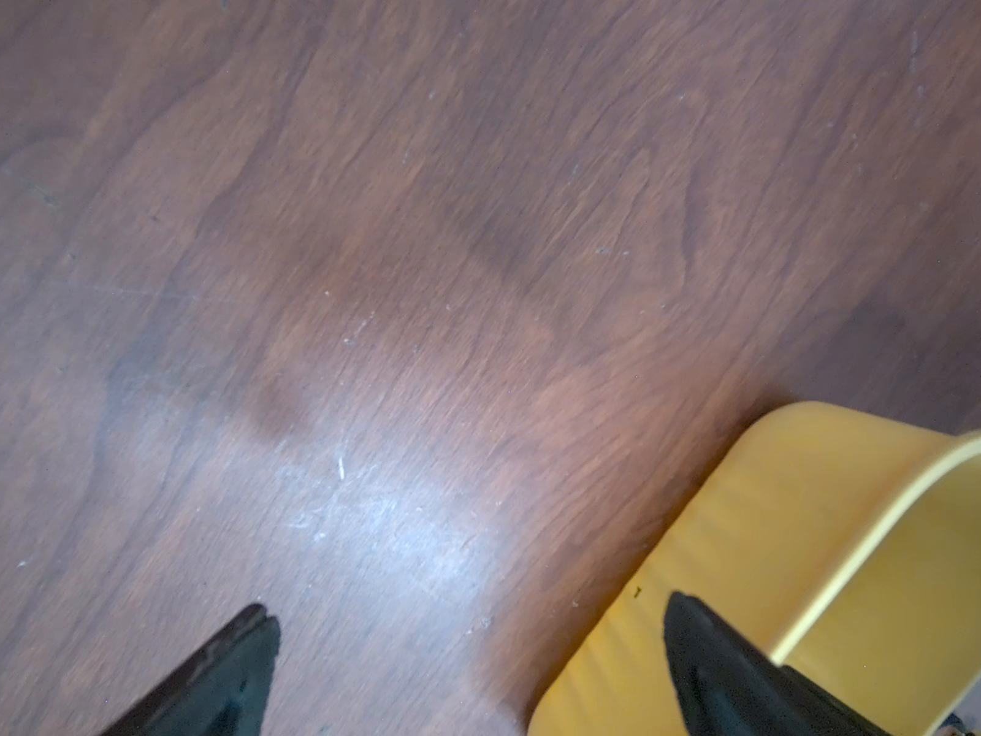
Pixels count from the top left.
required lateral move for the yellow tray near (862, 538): right
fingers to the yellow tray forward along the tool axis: 3.1 cm
